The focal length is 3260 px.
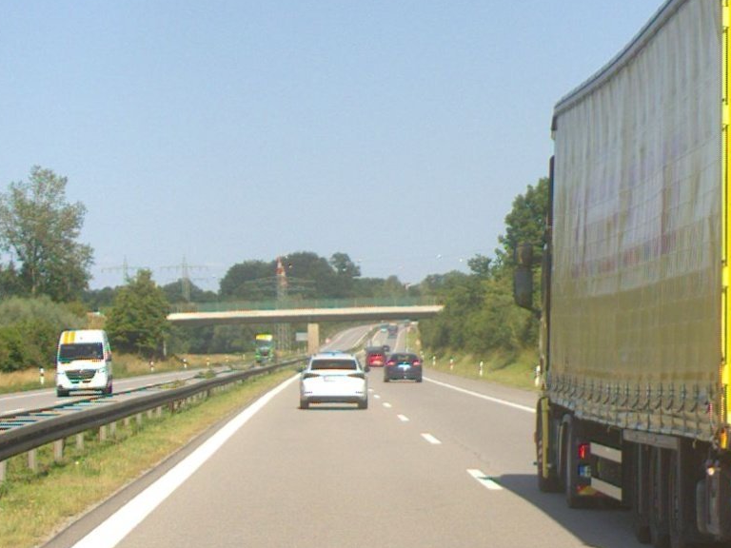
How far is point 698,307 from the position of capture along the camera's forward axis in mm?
23295

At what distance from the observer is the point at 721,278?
1903 centimetres

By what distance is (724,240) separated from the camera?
71.2ft

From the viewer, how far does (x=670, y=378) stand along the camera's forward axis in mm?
24861

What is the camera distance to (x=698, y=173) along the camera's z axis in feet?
77.2

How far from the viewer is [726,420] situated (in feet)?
69.8

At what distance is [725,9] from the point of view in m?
21.7
